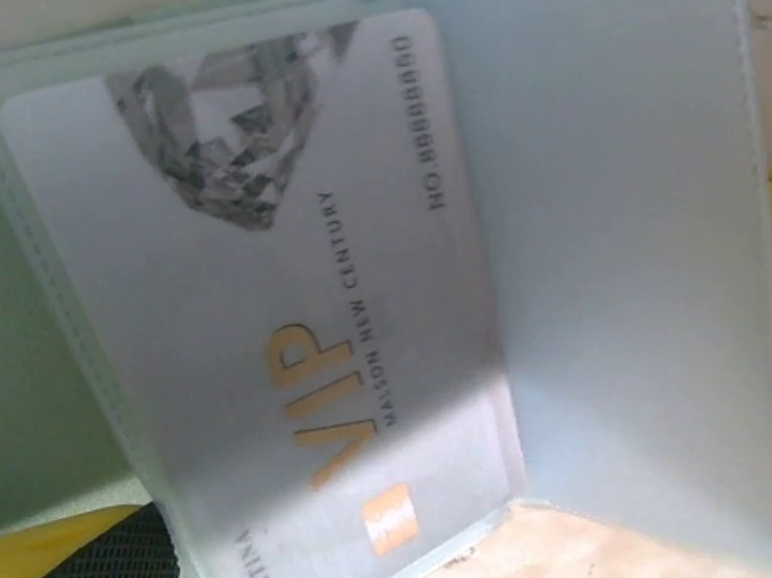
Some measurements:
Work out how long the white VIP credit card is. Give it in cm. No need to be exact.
9 cm.

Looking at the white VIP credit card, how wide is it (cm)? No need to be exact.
6 cm.

